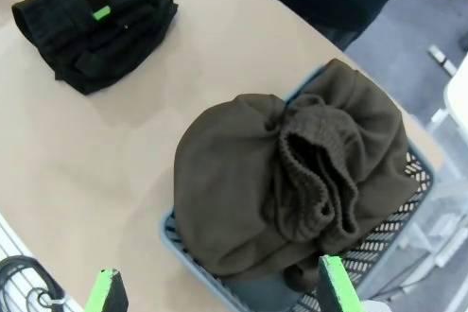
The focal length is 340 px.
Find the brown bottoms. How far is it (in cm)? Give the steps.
Location: (285, 180)
Edge pixels: (220, 103), (355, 245)
Size in pixels = sqrt((355 - 220)^2 + (245 - 103)^2) = 196 px
Real size ≈ 22.1 cm
Depth = focal length * real size / size in pixels = 340 * 22.1 / 196 = 38.3 cm
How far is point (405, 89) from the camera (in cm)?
158.5
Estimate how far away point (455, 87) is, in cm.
59.9
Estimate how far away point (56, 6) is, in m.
0.427
